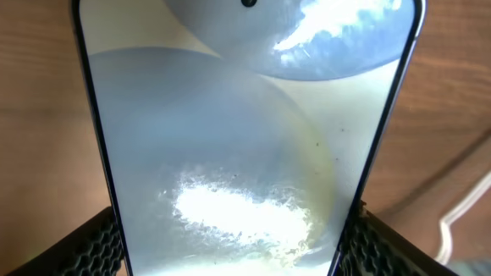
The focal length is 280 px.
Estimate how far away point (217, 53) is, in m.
0.063
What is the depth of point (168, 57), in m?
0.064
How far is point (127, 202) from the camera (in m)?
0.084
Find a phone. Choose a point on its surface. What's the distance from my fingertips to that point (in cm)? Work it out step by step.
Where the fingertips would meet: pixel (218, 221), depth ≈ 9.5 cm
Phone: pixel (245, 64), depth ≈ 6.4 cm
Forward = object depth - fingertip depth = 6.4 - 9.5 = -3.1 cm
Right of the fingertips ≈ 0.7 cm
Down from the fingertips ≈ -4.8 cm
Distance = √(forward² + right² + down²) = √((-3.1)² + 0.7² + (-4.8)²) = 5.8 cm
